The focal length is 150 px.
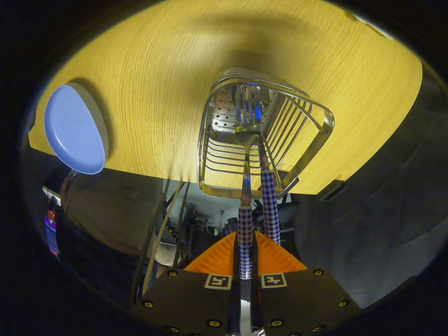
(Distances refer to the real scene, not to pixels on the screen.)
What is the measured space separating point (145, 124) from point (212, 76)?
122mm

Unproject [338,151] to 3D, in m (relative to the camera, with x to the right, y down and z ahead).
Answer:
(0.212, -0.040, 0.226)

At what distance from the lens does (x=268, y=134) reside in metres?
0.208

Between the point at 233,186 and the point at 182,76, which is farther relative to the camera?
the point at 233,186

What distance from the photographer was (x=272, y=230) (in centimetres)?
11.3

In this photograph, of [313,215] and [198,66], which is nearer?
[198,66]

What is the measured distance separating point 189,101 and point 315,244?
36.38 inches

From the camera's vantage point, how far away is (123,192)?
14.65 inches

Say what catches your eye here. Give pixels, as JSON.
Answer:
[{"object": "wire cutlery holder", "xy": [318, 140]}, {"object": "yellow wooden table", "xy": [154, 69]}, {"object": "fork", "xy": [246, 140]}, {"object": "blue plate", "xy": [73, 128]}]

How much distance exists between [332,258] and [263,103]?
32.86 inches

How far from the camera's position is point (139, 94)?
154 mm

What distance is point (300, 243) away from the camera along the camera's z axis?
2.532 feet

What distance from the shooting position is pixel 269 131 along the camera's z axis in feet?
0.669

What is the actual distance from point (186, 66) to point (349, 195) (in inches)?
29.52

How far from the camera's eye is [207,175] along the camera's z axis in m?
0.301

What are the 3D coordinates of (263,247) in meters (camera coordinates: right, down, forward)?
(0.027, 0.068, 0.097)

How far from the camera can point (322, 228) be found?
0.627 meters
